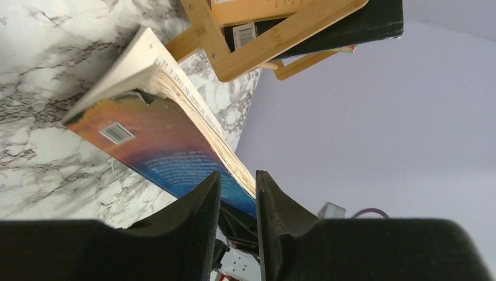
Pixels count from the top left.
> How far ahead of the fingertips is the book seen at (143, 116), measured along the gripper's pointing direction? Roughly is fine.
7 centimeters
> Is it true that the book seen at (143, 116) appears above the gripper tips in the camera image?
Yes
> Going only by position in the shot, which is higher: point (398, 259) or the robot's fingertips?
The robot's fingertips
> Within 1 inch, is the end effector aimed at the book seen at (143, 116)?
No
